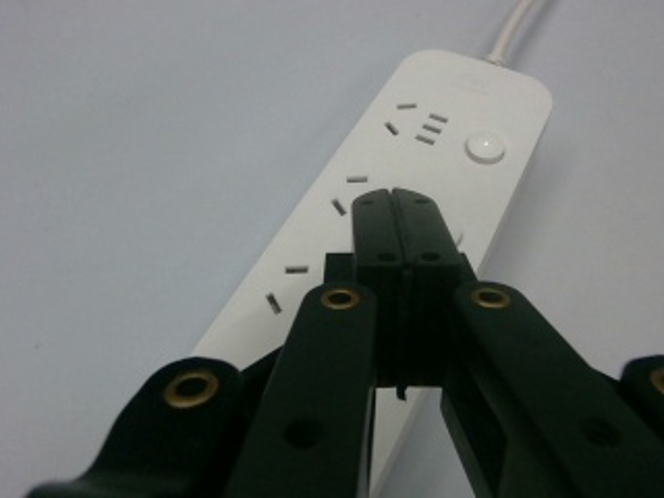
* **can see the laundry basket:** No
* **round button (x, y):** [484, 148]
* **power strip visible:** Yes
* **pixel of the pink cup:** No pink cup visible
